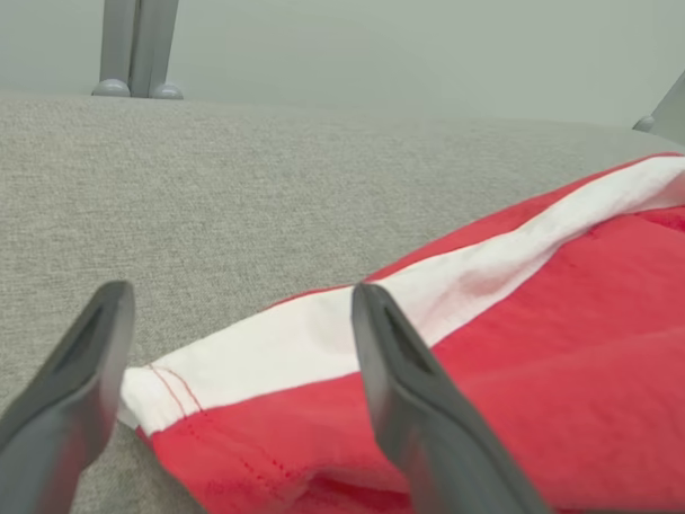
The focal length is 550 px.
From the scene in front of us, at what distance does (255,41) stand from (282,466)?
1.980 ft

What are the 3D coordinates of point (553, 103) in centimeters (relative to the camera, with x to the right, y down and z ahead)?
(34.1, -25.3, 99.7)

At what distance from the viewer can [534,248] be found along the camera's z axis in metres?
0.219

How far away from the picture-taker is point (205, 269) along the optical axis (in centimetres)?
20.9

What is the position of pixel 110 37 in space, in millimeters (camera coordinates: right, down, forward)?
(-240, -233, 548)

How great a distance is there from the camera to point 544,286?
0.215 m

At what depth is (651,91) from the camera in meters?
1.114

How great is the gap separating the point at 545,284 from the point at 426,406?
0.487 ft

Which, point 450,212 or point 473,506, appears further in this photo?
point 450,212

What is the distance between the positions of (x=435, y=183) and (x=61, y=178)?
8.10 inches

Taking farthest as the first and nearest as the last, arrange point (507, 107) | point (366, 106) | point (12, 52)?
point (507, 107), point (366, 106), point (12, 52)

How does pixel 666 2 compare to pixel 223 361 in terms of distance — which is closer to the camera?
pixel 223 361

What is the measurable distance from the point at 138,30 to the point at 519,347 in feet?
1.760

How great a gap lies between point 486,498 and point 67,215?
0.626ft

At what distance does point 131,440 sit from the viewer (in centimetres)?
14.6

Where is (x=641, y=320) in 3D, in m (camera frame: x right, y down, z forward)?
(0.096, 0.021, 0.201)

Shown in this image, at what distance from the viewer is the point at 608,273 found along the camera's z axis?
218 mm

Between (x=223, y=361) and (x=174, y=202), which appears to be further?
(x=174, y=202)

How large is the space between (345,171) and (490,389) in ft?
0.608

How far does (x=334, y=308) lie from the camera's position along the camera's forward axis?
0.193m

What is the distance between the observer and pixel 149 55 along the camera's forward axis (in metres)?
0.585

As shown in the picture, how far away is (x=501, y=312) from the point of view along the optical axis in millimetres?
207

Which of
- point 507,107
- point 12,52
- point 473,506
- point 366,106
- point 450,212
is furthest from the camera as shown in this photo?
point 507,107
